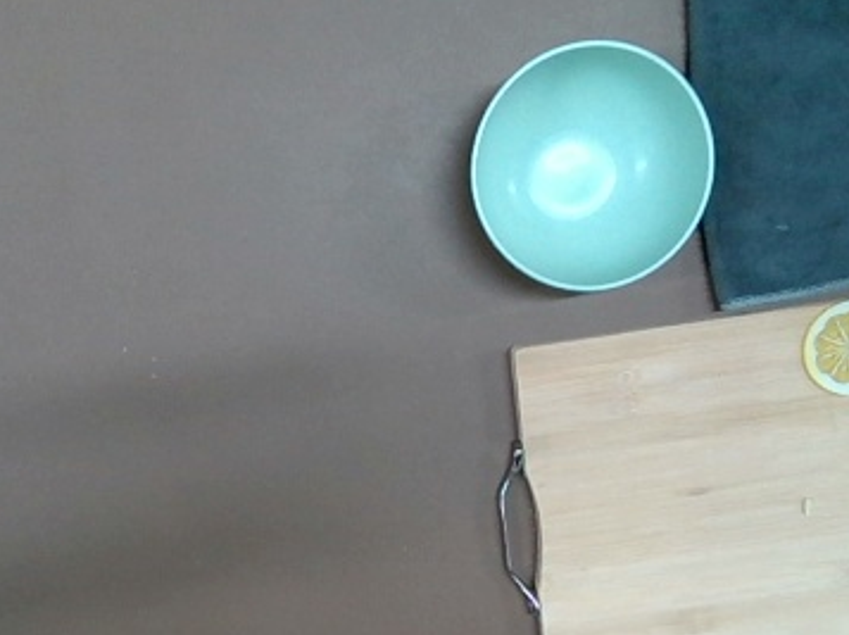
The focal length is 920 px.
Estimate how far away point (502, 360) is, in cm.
57.8
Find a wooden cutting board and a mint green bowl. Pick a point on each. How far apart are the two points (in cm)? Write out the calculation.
Wooden cutting board: pixel (728, 503), depth ≈ 58.2 cm
Mint green bowl: pixel (595, 143), depth ≈ 53.8 cm
Offset in the image plane ≈ 23.5 cm
Depth offset = 58.2 − 53.8 = 4.4 cm
Total distance = √(offset in the image plane² + depth offset²) = √(23.5² + 4.4²) = 23.9 cm
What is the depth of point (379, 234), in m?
0.564
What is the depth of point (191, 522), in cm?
60.3
